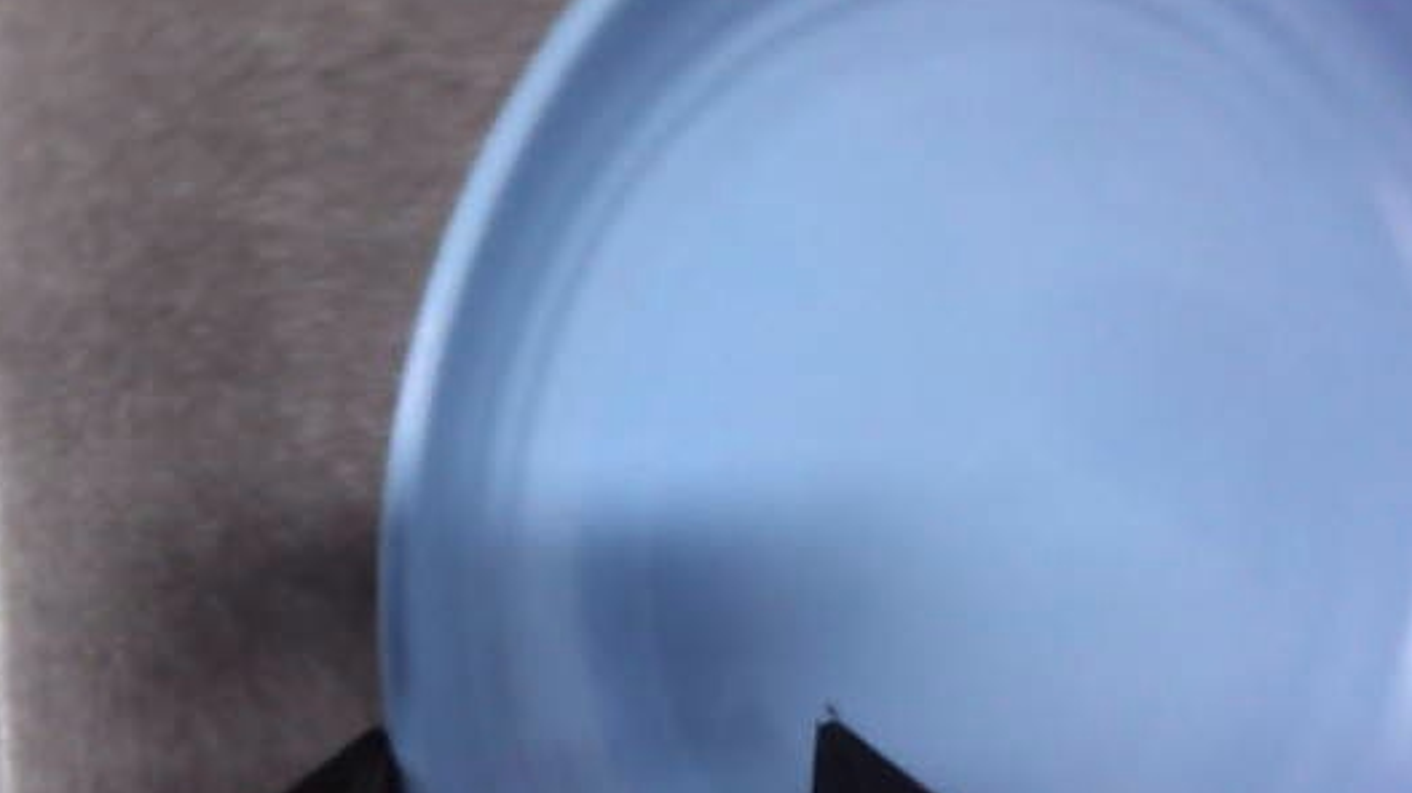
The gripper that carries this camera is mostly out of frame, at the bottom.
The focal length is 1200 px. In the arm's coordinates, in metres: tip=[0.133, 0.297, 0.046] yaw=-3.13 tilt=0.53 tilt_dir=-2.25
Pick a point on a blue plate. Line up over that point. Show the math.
Blue plate: at (931, 336)
Going straight down, the gripper lands at: (560, 738)
Gap right in the image ≈ 0.049 m
Gap up in the image ≈ 0.049 m
Image right, in the arm's axes = (cos(yaw), sin(yaw)) = (cos(-3.13), sin(-3.13)) = (-1.000, -0.012)
Image up, in the arm's axes = (-sin(yaw), cos(yaw)) = (0.012, -1.000)
Move = gap right × image right + gap up × image up = 0.049 × (-1.000, -0.012) + 0.049 × (0.012, -1.000) = (-0.048, -0.050) m
Target = tip + move = (0.133, 0.297) + (-0.048, -0.050) = (0.085, 0.247) m
Distance to move = √((-0.048)² + (-0.050)²) = 0.069 m
Lined up already (within 0.02 m)? 0.069 ≥ 0.02, so no
